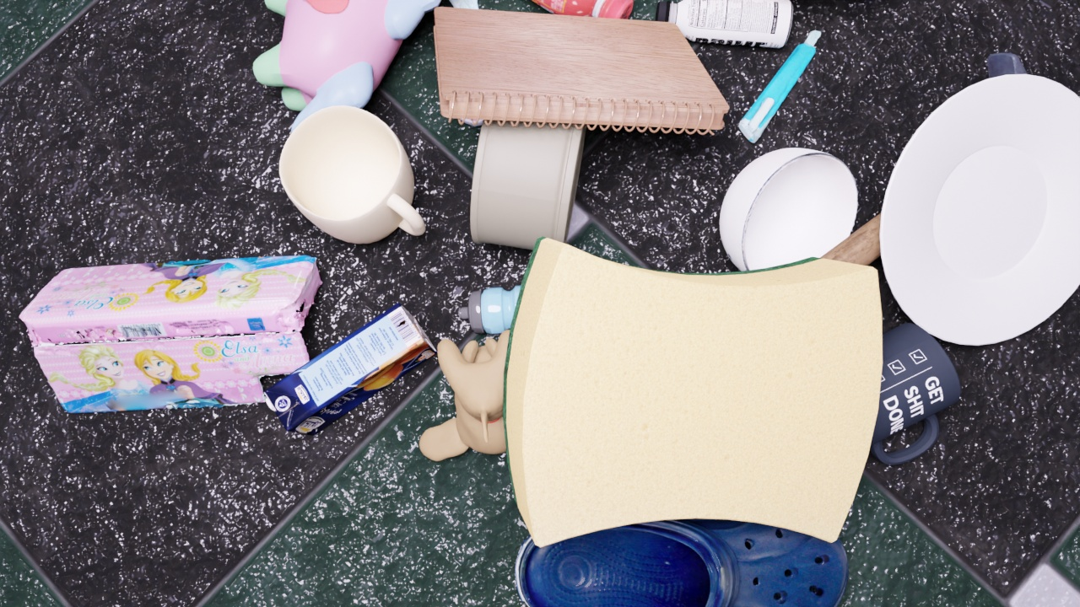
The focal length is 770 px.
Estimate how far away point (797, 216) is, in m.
0.598
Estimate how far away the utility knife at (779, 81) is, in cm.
68.7
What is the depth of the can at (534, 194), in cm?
62.6
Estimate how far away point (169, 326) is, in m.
0.625
